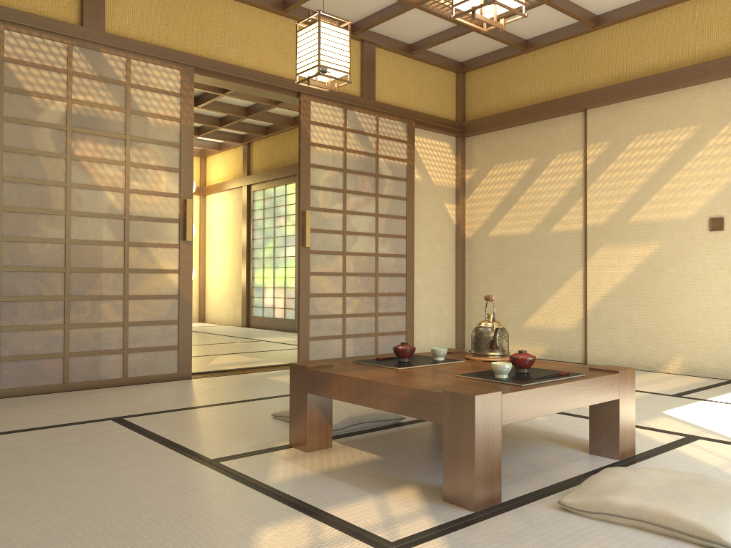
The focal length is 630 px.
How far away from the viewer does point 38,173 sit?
12.9 feet

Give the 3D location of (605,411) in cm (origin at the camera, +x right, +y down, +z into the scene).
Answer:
(95, 55, 251)

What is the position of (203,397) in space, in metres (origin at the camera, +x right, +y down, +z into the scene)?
(-0.98, 0.74, 3.80)

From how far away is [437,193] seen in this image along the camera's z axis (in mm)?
6423

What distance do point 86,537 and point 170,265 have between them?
295cm

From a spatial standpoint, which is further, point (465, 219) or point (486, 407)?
point (465, 219)

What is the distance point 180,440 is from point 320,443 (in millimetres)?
636

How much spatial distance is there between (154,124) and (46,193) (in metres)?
0.88

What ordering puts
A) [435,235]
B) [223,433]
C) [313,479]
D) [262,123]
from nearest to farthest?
1. [313,479]
2. [223,433]
3. [435,235]
4. [262,123]

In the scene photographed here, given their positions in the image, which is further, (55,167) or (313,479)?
(55,167)

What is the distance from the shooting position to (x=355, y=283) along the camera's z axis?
5.58 metres

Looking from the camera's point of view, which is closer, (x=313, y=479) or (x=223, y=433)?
(x=313, y=479)

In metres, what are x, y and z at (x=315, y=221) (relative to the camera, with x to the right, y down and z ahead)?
(-0.42, -0.44, 5.31)

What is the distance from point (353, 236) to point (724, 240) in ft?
9.54

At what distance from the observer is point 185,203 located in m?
4.54

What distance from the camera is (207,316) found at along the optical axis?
11.0 m

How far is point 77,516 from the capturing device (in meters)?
1.86

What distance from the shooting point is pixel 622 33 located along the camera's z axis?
5316 mm

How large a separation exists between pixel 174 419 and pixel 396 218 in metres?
3.26

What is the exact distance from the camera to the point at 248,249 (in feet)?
32.6

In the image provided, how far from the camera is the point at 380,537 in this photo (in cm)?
171

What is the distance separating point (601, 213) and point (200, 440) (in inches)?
159

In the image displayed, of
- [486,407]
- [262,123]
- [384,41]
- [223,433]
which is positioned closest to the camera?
[486,407]
